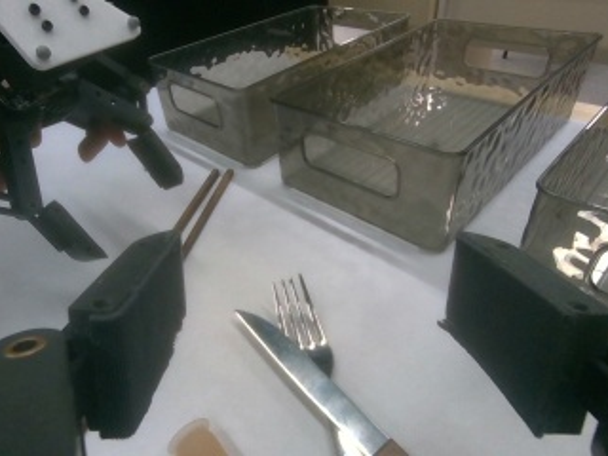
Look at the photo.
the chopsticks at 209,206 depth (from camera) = 34 centimeters
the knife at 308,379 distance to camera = 21 centimeters
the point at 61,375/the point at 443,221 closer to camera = The point at 61,375
